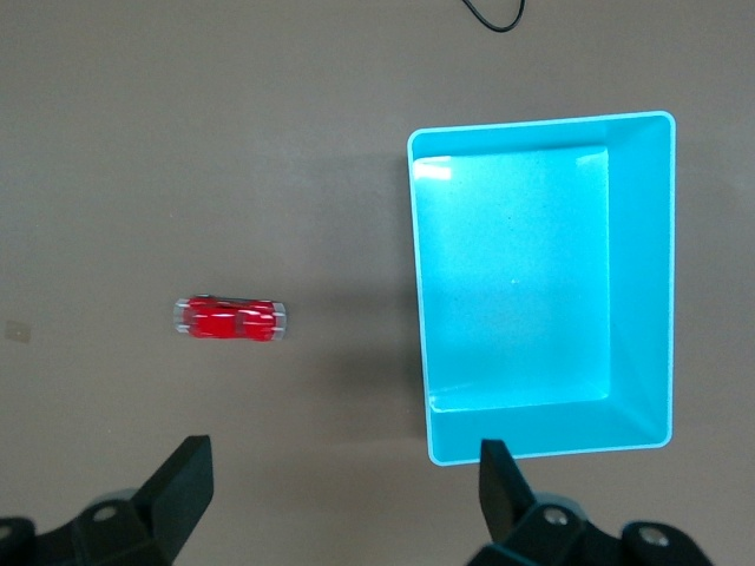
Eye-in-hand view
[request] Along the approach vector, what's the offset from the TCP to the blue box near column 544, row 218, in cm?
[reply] 36.3 centimeters
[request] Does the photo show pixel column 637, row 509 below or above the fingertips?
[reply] below
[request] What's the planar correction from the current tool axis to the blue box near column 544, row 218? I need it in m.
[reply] 0.200 meters right, 0.093 meters up
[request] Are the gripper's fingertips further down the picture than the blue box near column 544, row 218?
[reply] yes
